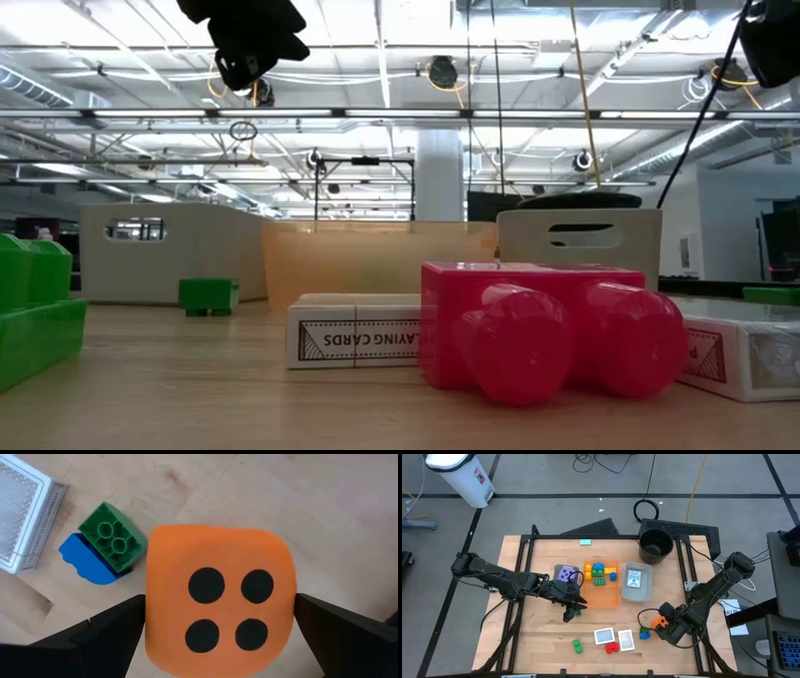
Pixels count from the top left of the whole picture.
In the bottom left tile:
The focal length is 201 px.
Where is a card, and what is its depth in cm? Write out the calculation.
Pixel: (22, 516)
Opposite edges: (33, 468), (33, 568)
Size in the image = 568 − 468 = 100 px
Actual size ≈ 8.7 cm
Depth = focal length × actual size / size in the image = 201 × 8.7 / 100 = 17.5 cm
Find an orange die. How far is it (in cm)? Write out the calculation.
Pixel: (219, 606)
Opposite edges: (146, 601), (294, 602)
Size in the image = √((294 − 146)² + (602 − 601)²) = 148 px
Actual size ≈ 6.9 cm
Depth = focal length × actual size / size in the image = 201 × 6.9 / 148 = 9.4 cm
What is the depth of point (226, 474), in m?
0.157
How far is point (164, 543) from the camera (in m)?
0.081
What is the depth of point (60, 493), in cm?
16.7
